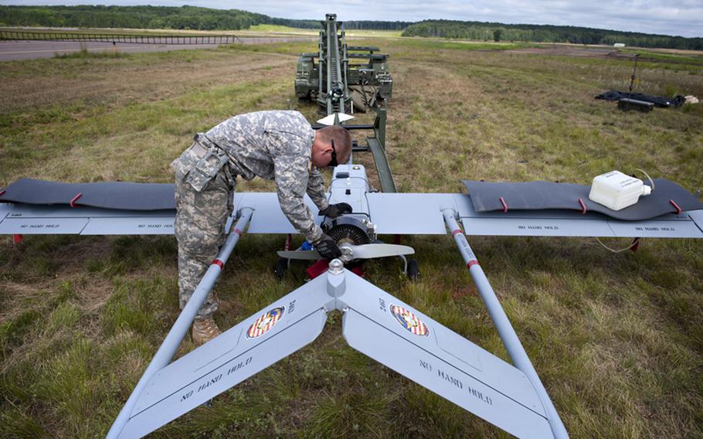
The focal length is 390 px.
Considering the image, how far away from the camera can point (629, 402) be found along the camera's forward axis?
3.32 metres

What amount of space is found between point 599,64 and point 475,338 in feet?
136

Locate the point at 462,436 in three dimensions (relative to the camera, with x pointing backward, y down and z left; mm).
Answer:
(-2984, 1654, -846)

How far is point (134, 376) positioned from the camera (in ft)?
11.6

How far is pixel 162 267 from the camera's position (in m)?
5.27

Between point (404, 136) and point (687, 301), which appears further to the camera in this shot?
point (404, 136)

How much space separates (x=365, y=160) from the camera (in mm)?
10195

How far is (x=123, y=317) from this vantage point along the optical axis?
4199 mm

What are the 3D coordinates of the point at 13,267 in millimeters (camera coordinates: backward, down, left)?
(-5230, 646, 4522)

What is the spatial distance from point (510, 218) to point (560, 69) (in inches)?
1262

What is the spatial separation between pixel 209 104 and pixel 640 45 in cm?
9573

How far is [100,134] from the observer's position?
11.5 meters

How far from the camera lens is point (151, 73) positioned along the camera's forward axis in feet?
78.7

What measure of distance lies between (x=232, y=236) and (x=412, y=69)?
28.4m

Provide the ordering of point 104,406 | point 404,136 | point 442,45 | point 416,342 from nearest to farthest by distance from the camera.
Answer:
point 416,342, point 104,406, point 404,136, point 442,45

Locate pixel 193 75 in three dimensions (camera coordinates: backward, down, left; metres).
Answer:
(-23.73, -8.75, 9.59)

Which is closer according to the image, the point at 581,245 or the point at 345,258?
the point at 345,258

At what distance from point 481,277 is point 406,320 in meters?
1.45

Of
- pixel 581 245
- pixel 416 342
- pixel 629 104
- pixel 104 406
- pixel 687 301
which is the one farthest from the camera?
pixel 629 104

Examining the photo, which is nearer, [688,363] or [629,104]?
[688,363]

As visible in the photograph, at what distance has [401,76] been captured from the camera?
83.0 ft

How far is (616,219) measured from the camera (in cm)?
471

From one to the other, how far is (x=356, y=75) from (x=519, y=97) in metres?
8.07
